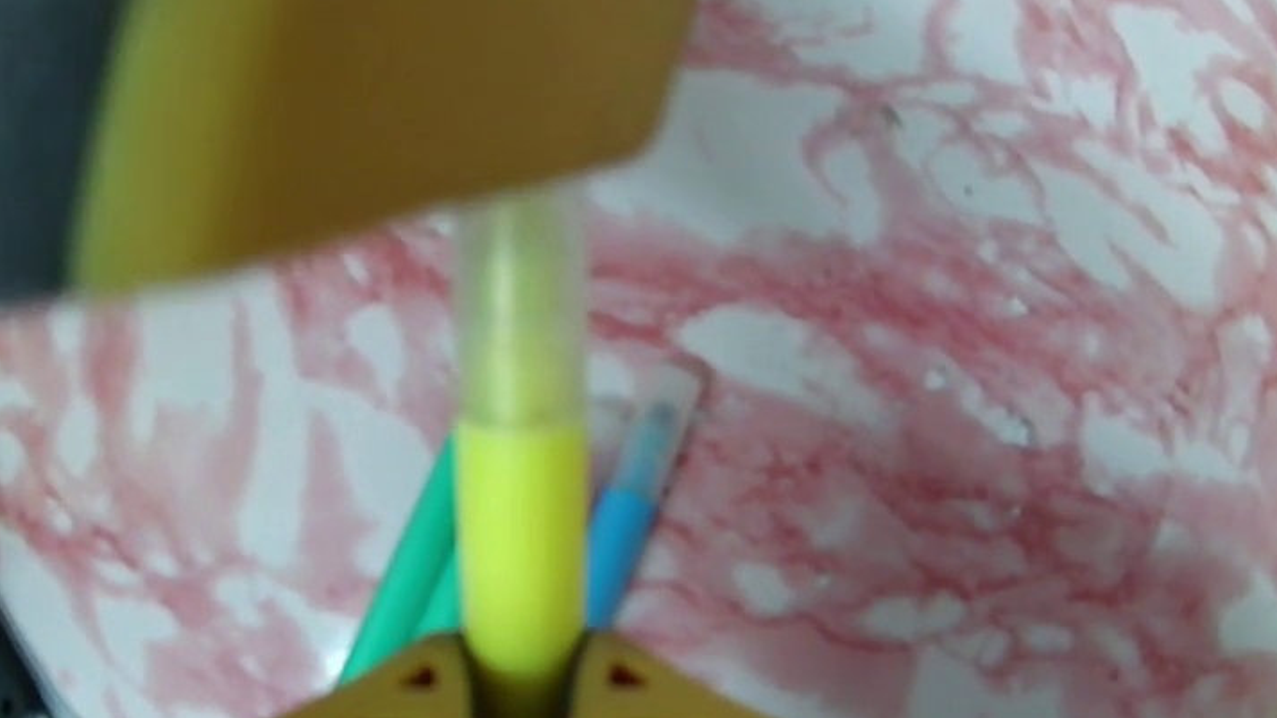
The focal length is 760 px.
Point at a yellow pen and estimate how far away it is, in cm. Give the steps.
Pixel: (520, 269)
Edge pixels: (459, 536), (585, 535)
Apparent span = √((585 - 459)² + (536 - 535)²) = 126 px
Actual span ≈ 1.4 cm
Depth = focal length × actual span / apparent span = 760 × 1.4 / 126 = 8.4 cm
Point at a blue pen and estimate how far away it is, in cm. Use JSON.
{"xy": [625, 512], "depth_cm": 18.9}
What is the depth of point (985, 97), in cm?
21.0
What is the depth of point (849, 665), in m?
0.170
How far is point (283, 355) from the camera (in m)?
0.242
